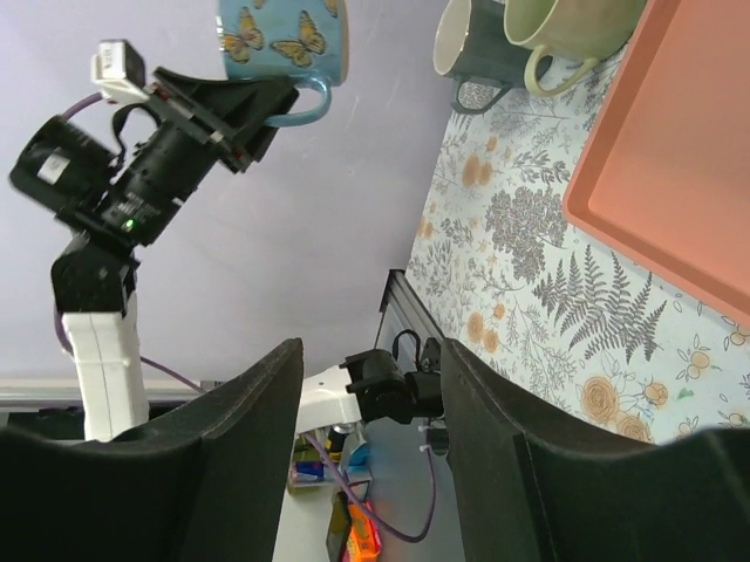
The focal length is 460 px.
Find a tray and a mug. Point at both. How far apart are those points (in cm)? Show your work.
Tray: at (660, 187), depth ≈ 34.1 cm
Mug: at (270, 38), depth ≈ 40.4 cm
Offset across the image ≈ 34.0 cm
Depth offset = 40.4 - 34.1 = 6.3 cm
Straight-line distance = √(offset across the image² + depth offset²) = √(34.0² + 6.3²) = 34.6 cm
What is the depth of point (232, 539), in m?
0.076
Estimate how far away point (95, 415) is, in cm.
48.4
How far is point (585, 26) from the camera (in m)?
0.380
